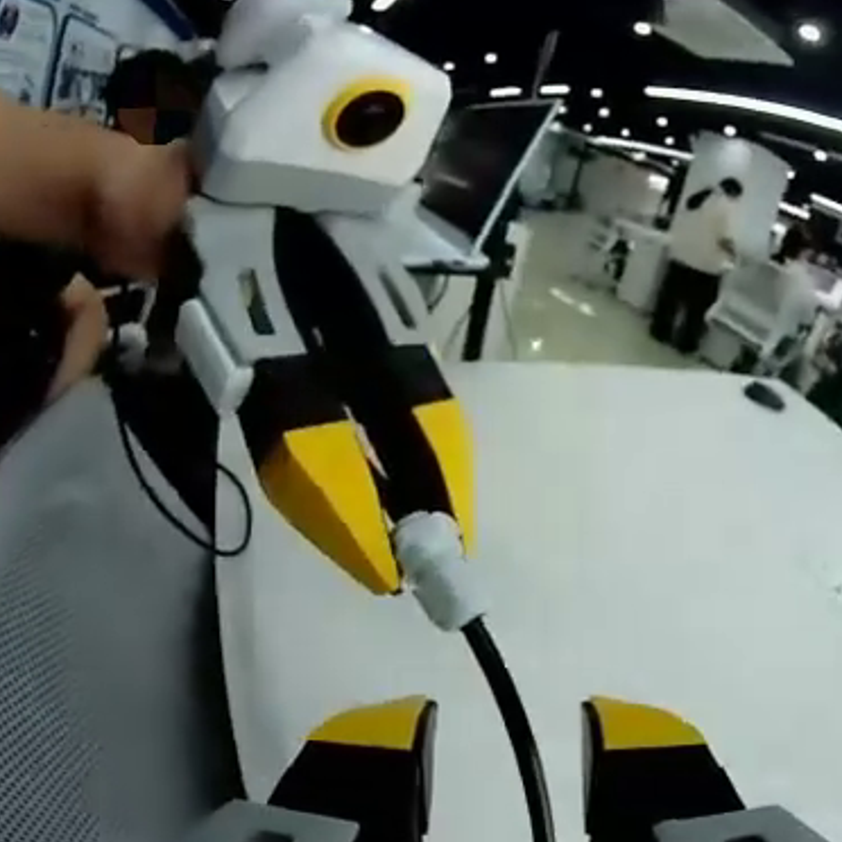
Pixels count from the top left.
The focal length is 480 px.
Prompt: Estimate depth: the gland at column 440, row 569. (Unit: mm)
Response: About 117 mm from the camera.

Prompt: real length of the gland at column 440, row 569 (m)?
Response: 0.03 m, roughly.

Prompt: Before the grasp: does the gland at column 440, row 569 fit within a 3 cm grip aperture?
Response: yes

